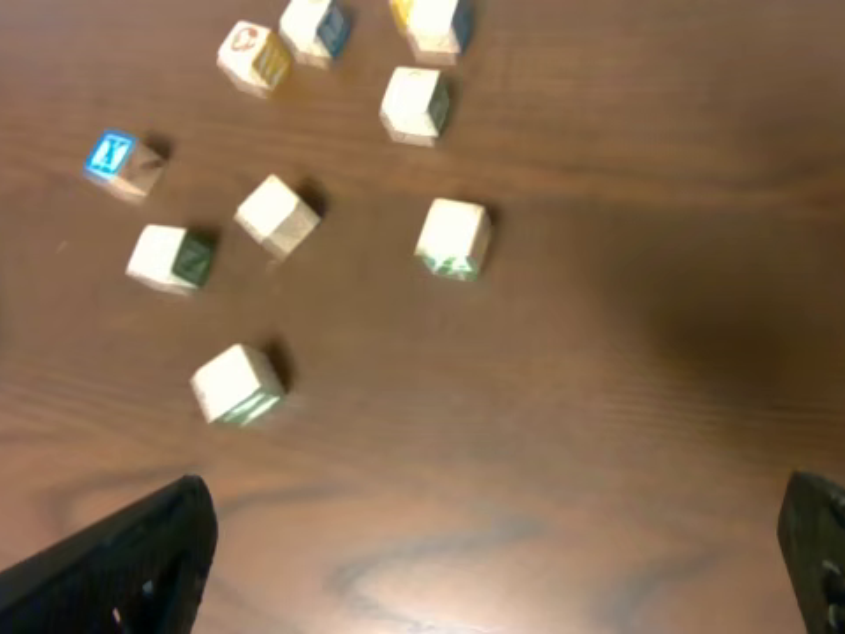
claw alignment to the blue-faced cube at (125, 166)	24.3cm left / 0.4cm up
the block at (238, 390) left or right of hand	left
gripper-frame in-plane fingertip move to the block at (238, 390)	13.6cm left / 9.5cm down
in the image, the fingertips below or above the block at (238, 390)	below
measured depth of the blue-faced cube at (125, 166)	37.9cm
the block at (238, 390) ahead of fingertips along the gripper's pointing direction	19.2cm
